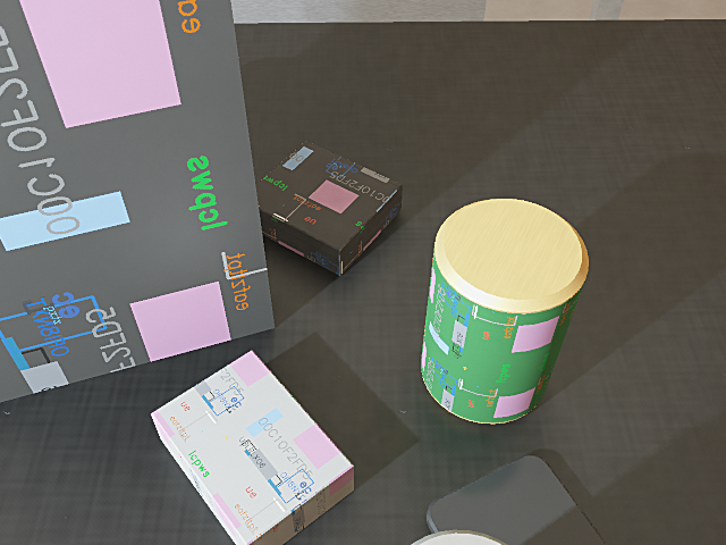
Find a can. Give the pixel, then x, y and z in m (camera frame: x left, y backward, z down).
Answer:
(499, 307), at (-0.062, -0.350, 0.016)

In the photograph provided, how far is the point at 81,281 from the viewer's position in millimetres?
388

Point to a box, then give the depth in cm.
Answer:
(326, 206), 50.6 cm

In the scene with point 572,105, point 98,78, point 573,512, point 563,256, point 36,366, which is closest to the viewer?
point 98,78

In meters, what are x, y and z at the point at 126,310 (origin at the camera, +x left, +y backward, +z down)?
(0.130, -0.415, 0.021)

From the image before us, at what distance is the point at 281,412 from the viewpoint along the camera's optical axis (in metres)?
0.400

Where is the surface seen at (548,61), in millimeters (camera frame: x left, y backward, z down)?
(-159, -659, -181)

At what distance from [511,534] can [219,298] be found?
0.201 meters

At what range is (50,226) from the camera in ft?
1.166

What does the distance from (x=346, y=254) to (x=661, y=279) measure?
0.206m

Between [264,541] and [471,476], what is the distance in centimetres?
11.6

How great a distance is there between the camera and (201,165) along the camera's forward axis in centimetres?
35.9

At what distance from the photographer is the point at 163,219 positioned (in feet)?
1.235

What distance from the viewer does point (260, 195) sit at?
512mm

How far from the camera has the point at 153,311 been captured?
423 mm

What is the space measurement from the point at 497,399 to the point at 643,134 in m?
0.296

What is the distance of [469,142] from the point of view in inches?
23.19

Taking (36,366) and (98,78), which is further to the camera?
(36,366)

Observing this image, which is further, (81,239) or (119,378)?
(119,378)
